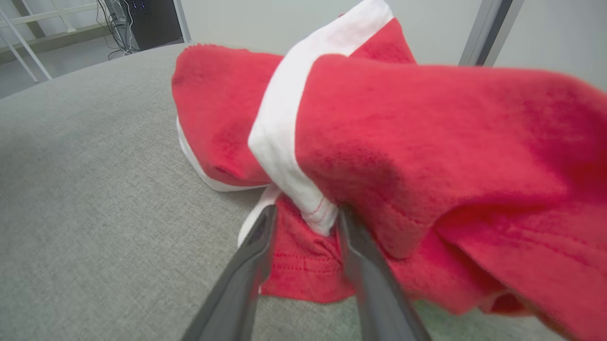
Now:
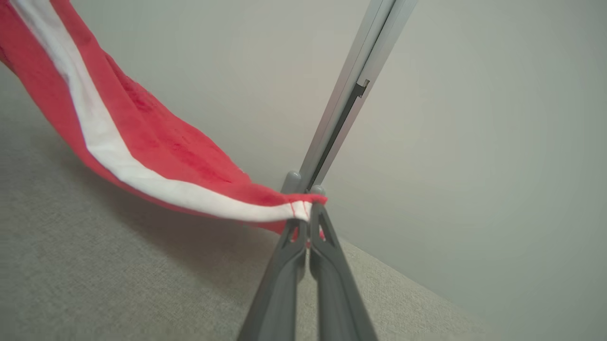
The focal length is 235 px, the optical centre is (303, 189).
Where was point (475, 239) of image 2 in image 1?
out of view
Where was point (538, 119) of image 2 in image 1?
out of view
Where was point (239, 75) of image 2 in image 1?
out of view
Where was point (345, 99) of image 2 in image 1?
out of view
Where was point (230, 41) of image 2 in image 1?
out of view
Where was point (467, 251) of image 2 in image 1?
out of view
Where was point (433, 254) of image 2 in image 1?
out of view
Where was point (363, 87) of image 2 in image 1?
out of view
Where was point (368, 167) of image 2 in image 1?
[539, 51]
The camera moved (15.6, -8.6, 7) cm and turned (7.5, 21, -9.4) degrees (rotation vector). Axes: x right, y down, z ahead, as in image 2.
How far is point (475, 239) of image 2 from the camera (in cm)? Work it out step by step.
Same point in image 1: out of view, so can't triangulate
Estimated depth ≈ 49.7 cm
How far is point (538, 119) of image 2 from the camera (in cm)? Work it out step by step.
Same point in image 1: out of view, so can't triangulate
Estimated depth ≈ 37.3 cm
